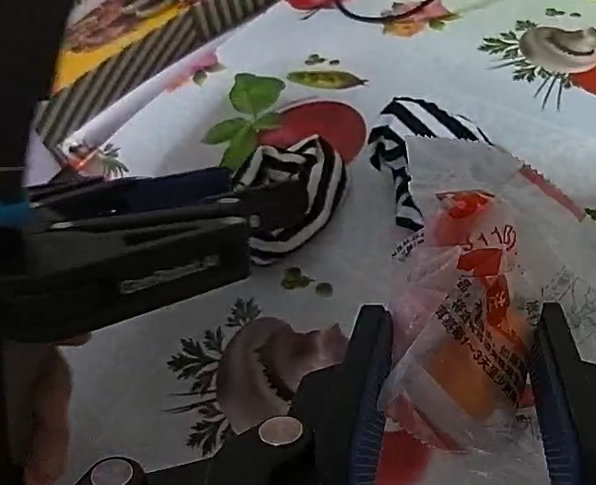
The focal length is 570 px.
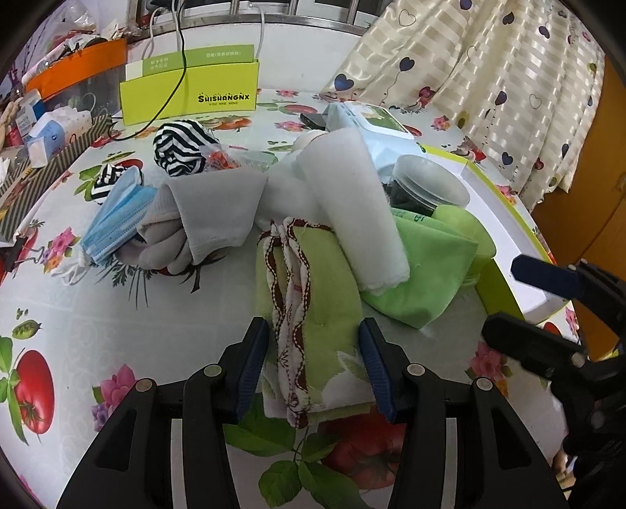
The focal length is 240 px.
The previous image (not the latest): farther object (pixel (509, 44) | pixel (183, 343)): Pixel (509, 44).
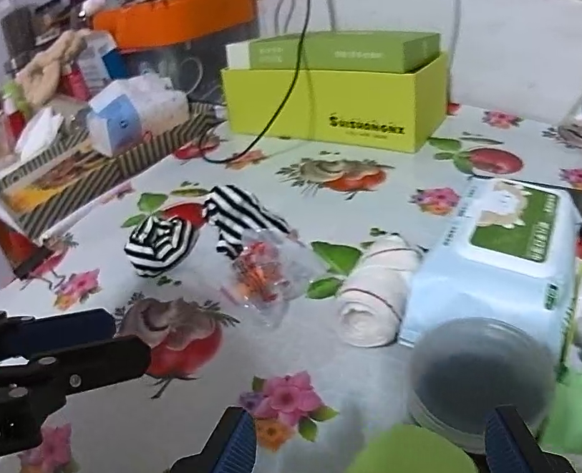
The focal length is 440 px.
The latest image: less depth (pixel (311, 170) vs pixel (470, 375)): Pixel (470, 375).
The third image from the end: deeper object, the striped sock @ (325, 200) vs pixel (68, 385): The striped sock @ (325, 200).
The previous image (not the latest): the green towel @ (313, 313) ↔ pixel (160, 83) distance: 45 cm.
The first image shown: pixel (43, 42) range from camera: 14 cm.
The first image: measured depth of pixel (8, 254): 14 cm.
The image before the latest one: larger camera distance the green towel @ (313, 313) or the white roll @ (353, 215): The white roll.
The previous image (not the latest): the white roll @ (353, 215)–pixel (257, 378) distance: 10 cm.
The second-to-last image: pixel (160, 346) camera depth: 11 cm.
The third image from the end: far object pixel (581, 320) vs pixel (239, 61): Pixel (239, 61).
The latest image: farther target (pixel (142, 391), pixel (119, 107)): Pixel (119, 107).
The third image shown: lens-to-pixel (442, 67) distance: 52 cm.
